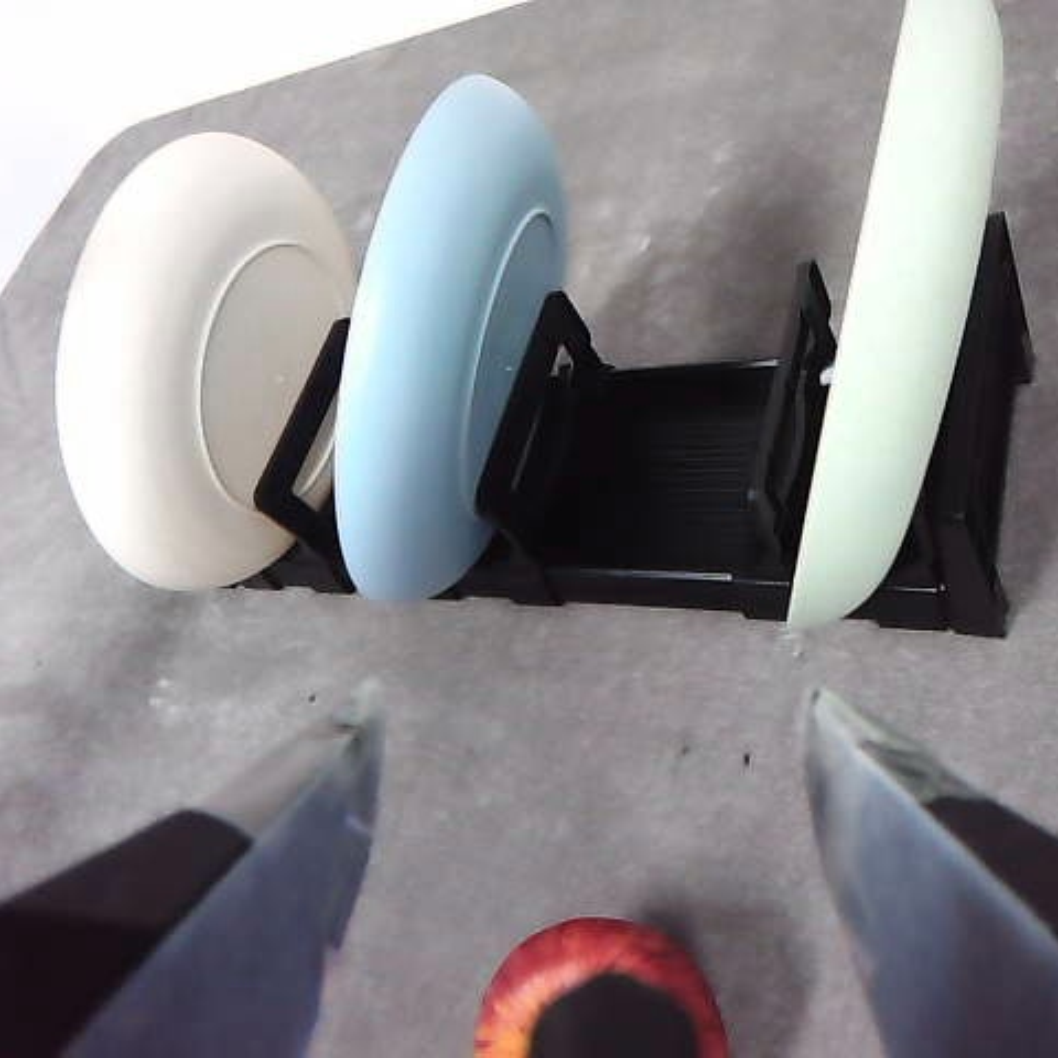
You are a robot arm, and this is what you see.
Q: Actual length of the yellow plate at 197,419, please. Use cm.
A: Around 19.2 centimeters
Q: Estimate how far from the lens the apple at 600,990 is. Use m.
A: Around 0.275 meters
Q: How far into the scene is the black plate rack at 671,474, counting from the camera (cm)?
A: Around 43.1 centimeters
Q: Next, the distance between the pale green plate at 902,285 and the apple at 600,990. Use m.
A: Around 0.201 meters
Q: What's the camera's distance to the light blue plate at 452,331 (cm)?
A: Around 30.6 centimeters
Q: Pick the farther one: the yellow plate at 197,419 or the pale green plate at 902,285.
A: The yellow plate
